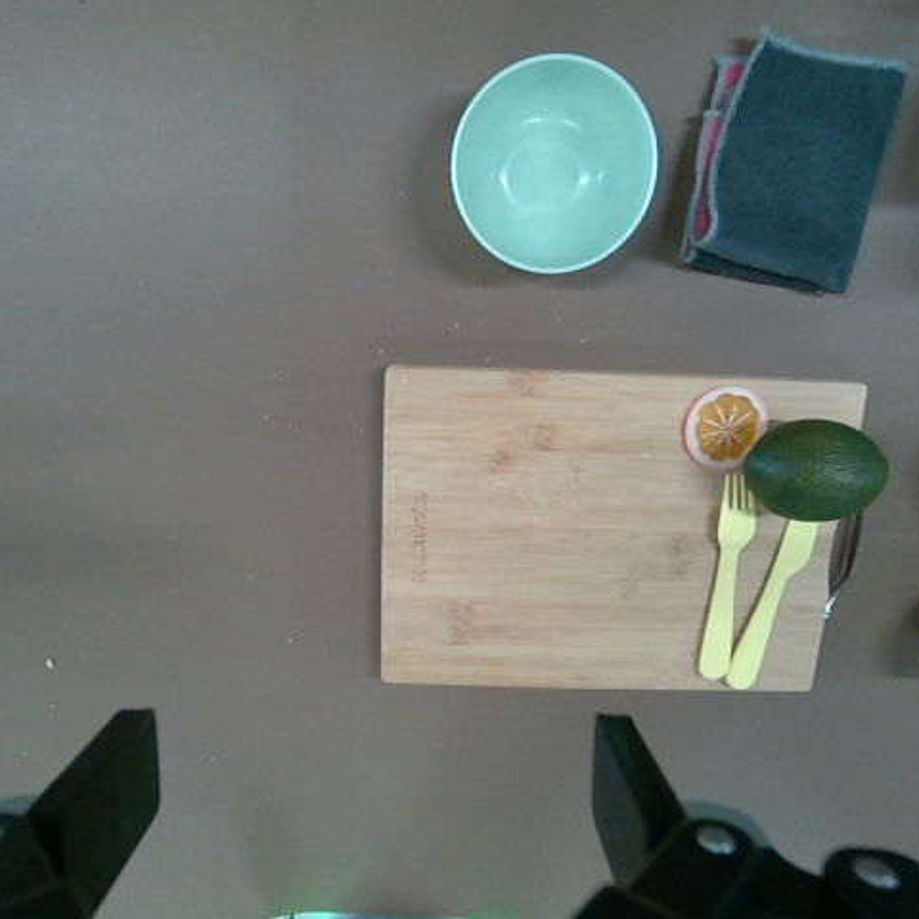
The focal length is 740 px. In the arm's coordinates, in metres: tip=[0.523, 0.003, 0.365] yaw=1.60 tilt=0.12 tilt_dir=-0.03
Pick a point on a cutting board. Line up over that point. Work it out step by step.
Cutting board: at (548, 554)
Going straight down, the gripper lands at: (414, 429)
Gap right in the image ~ 0.094 m
Gap up in the image ~ -0.093 m
Image right, in the arm's axes = (cos(yaw), sin(yaw)) = (cos(1.60), sin(1.60)) = (-0.029, 1.000)
Image up, in the arm's axes = (-sin(yaw), cos(yaw)) = (-1.000, -0.029)
Move = gap right * image right + gap up * image up = 0.094 * (-0.029, 1.000) + (-0.093) * (-1.000, -0.029) = (0.090, 0.097) m
New position = tip + move = (0.523, 0.003) + (0.090, 0.097) = (0.613, 0.100) m
Length of the move = sqrt(0.090**2 + 0.097**2) = 0.132 m
Already lined up (within 0.02 m)? 0.132 >= 0.02, so no
